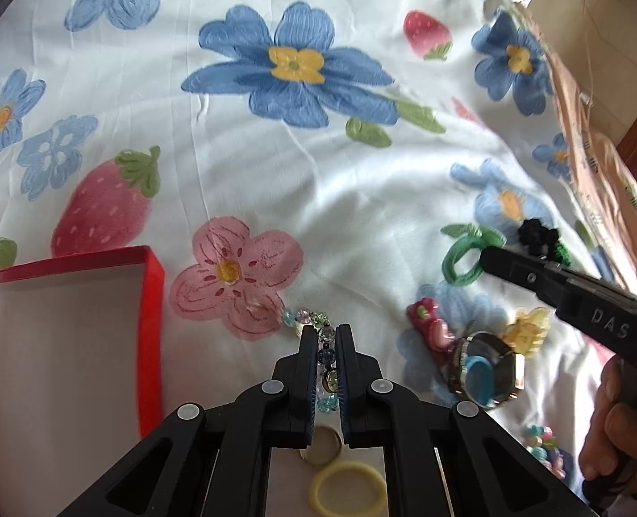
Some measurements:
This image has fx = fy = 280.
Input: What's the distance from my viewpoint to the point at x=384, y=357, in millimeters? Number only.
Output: 138
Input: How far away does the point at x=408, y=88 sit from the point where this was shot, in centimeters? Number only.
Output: 32.2
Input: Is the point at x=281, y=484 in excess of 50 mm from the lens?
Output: Yes.
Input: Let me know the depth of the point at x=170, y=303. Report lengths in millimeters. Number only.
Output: 131
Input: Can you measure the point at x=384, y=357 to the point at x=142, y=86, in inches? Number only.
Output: 13.0
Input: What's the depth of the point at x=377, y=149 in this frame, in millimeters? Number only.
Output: 226
